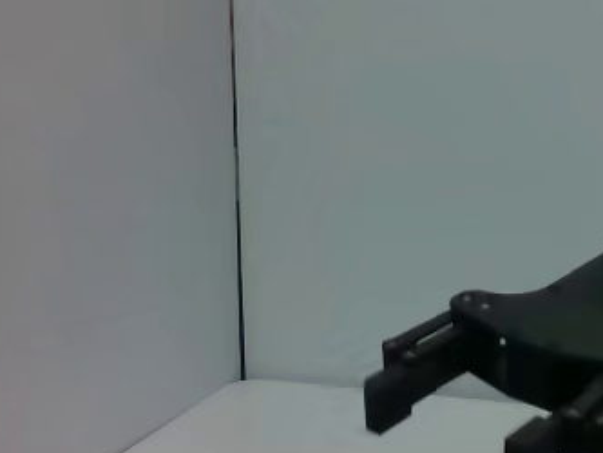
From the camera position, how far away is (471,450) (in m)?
0.78

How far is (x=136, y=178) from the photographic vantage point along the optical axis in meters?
0.81

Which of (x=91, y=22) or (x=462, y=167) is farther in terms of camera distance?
(x=462, y=167)

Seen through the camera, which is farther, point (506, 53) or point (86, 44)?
point (506, 53)

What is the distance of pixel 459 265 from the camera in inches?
35.26

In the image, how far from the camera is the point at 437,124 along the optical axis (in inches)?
34.81

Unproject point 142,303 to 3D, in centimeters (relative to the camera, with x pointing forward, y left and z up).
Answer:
(82.1, 11.7, -5.7)

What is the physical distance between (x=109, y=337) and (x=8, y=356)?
0.365ft

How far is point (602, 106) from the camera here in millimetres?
832

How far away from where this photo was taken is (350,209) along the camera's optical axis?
92.5cm

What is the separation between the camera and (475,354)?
39.5 cm

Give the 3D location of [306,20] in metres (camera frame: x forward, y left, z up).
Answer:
(0.913, -0.005, 0.169)

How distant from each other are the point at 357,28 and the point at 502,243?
0.21 metres

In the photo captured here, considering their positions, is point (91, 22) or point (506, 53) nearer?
point (91, 22)

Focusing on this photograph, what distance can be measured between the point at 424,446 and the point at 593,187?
24.0 centimetres

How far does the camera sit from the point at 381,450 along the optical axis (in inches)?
31.04

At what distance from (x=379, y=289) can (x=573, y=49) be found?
252 mm

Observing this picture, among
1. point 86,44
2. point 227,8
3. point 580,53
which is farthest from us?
point 227,8

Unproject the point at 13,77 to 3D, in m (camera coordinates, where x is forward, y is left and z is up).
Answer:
(0.674, 0.171, 0.089)

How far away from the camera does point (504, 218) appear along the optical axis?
2.870ft

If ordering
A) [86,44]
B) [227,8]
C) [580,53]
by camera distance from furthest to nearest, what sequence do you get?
1. [227,8]
2. [580,53]
3. [86,44]

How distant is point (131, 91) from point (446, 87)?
0.821ft

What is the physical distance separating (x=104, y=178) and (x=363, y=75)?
24.7 cm
